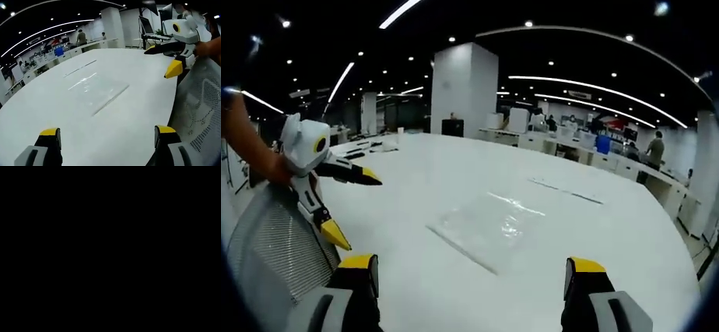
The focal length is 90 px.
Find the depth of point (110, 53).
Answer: 85.9 cm.
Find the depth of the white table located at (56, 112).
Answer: 24.5 cm.
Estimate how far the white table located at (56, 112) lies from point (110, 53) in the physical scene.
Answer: 76.7 cm.
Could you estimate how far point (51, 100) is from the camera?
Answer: 31.1 cm.
